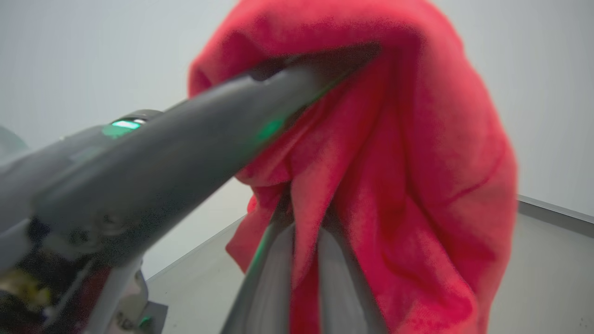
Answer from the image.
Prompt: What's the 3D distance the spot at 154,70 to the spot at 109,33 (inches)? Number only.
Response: 4.1

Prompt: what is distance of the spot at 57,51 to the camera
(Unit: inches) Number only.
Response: 16.7

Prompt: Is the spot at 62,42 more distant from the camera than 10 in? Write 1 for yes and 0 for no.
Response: 1

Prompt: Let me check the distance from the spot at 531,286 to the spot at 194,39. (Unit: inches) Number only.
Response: 39.4

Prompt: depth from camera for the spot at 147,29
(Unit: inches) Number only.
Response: 19.4

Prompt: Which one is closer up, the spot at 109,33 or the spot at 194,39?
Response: spot at 109,33

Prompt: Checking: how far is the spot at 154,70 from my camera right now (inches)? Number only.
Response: 20.8

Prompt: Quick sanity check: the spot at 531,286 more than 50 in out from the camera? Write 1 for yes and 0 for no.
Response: 0

